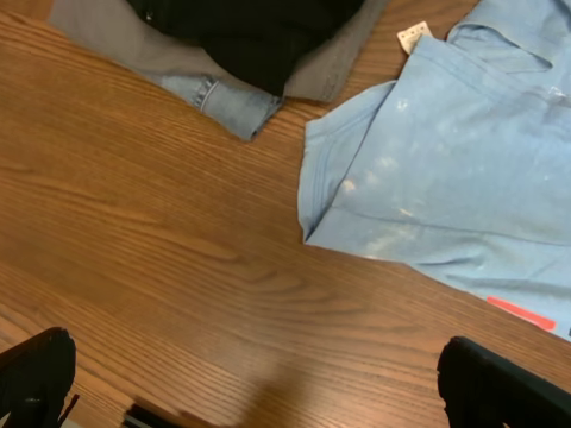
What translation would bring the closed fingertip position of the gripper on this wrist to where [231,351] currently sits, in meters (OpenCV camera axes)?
(-0.049, 0.108, 0.301)

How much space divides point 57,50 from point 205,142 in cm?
20.6

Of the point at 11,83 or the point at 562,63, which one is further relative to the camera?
the point at 11,83

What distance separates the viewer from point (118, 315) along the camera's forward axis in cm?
41.6

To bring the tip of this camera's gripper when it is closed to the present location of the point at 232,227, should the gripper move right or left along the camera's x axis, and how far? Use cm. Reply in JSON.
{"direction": "left", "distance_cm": 4.7}

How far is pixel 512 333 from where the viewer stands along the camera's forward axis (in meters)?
0.351

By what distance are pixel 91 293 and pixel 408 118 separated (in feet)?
1.242

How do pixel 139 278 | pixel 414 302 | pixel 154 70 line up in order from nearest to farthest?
pixel 154 70
pixel 414 302
pixel 139 278

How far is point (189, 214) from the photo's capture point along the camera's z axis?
1.299 ft

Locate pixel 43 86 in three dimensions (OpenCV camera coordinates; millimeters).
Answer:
(-275, -146, 419)

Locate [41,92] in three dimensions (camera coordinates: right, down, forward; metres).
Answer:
(-0.278, -0.139, 0.420)

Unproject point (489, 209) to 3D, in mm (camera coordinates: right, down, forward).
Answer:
(177, -4, 348)

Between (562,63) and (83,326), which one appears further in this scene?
(83,326)

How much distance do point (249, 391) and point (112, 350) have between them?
0.162 meters

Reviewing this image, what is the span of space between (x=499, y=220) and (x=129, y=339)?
38.9 centimetres

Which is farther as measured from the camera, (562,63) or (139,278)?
(139,278)

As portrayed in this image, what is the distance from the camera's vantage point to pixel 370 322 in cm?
37.1

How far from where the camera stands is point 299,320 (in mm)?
383

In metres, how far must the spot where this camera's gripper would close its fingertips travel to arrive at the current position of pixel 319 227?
0.261

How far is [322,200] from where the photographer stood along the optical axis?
370 mm

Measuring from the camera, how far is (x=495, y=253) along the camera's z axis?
348 mm

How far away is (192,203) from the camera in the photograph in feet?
1.295

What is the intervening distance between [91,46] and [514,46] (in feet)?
1.256

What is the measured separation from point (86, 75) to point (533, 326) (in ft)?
1.655

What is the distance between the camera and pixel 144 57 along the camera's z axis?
33.2cm

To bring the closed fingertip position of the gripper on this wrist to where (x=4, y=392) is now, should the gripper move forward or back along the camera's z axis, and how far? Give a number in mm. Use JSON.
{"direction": "back", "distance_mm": 28}

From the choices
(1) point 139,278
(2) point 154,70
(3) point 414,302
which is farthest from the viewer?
(1) point 139,278
